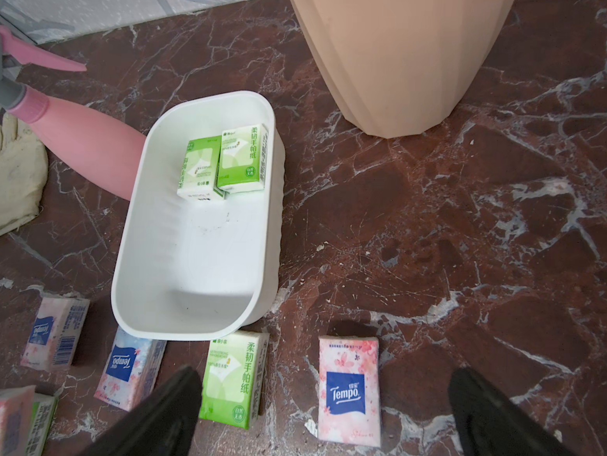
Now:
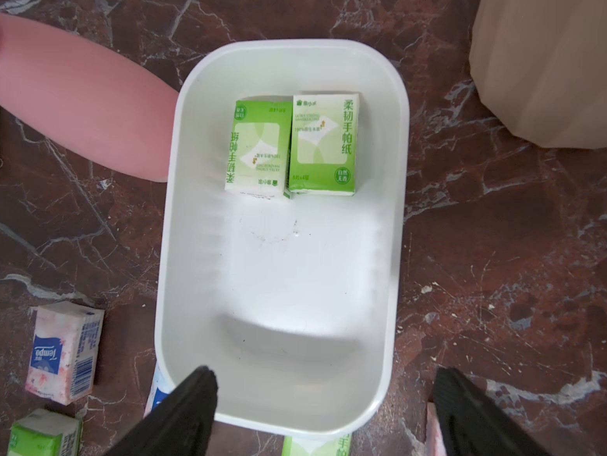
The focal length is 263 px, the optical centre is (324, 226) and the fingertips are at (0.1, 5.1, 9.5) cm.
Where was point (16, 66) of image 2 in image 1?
[54, 118]
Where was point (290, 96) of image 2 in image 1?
[221, 132]
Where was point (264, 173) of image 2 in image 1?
[201, 178]
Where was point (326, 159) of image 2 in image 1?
[239, 163]
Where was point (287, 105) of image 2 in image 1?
[218, 137]
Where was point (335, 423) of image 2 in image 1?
[225, 327]
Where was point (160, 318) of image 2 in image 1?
[116, 280]
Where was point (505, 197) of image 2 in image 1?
[369, 175]
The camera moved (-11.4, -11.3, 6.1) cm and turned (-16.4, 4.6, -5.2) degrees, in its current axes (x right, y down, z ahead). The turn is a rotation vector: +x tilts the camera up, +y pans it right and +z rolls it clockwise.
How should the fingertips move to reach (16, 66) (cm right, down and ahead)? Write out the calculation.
Same point in image 1: (54, 118)
Lens distortion: small
Corrected for the turn = (54, 118) rotated by (16.4, -4.6, 5.2) degrees = (-43, -40)
Parallax in y = -40 - 66 = -106 px
Pixels from centre = -40 - 226 = -266 px
Depth = (focal length * move down - pixels from centre * move ahead) / parallax = (263 * (-11.3) - (-266) * 6.1) / (-106) = (-2971.9 - (-1622.6)) / (-106) = -1349.3 / (-106) = 12.7 cm
Right of the camera ~ -14.9 cm
Down from the camera ~ -7.2 cm
From the fingertips = (right, down, depth) - fingertips = (-14.9, -7.2, 12.7) - (0.1, 5.1, 9.5) = (-15.0, -12.3, 3.2) cm
Would closing now pinch that exact spot? no
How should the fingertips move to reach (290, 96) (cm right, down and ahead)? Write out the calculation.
Same point in image 1: (221, 132)
Lens distortion: small
Corrected for the turn = (221, 132) rotated by (16.4, -4.6, 5.2) degrees = (190, 15)
Parallax in x = 190 - 290 = -100 px
Pixels from centre = 190 - 324 = -134 px
Depth = (focal length * move right - pixels from centre * move ahead) / parallax = (263 * (-11.4) - (-134) * 6.1) / (-100) = (-2998.2 - (-817.4)) / (-100) = -2180.8 / (-100) = 21.8 cm
Right of the camera ~ -2.8 cm
Down from the camera ~ -10.0 cm
From the fingertips = (right, down, depth) - fingertips = (-2.8, -10.0, 21.8) - (0.1, 5.1, 9.5) = (-2.9, -15.1, 12.3) cm
Would closing now pinch that exact spot? no
